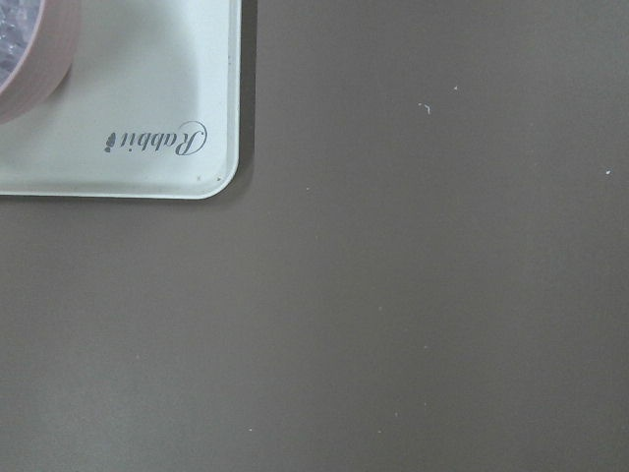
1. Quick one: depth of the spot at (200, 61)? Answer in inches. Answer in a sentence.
I'd say 14.4 in.
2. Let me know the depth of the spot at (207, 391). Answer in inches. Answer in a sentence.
The camera is 15.3 in from the spot at (207, 391).
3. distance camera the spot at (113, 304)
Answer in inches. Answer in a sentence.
That's 15.4 in.
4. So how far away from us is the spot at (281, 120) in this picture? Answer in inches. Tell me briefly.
Roughly 14.5 in.
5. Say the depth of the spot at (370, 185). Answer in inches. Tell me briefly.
Maybe 14.3 in.
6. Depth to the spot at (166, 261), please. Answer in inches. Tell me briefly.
Maybe 15.1 in.
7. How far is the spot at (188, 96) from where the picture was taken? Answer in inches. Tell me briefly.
About 14.5 in from the camera.
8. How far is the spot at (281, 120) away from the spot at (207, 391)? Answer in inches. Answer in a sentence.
It comes to 9.3 in.
